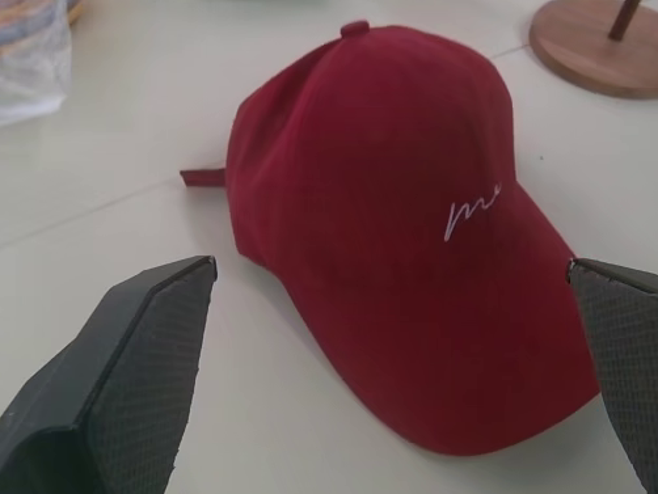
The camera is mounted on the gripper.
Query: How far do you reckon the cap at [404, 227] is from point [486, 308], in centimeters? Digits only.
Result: 5.7
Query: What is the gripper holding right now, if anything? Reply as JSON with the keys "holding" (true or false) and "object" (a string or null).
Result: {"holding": false, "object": null}
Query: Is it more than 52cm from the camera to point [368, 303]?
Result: no
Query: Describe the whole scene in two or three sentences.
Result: A dark red baseball cap with small light-coloured script stitched on its front lies on a pale surface, between two dark, textured gripper fingers. Part of a round wooden base with a thin post is at the top right. Something in clear plastic is partly visible at the top left.
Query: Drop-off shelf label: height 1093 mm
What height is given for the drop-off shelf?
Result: 1093 mm
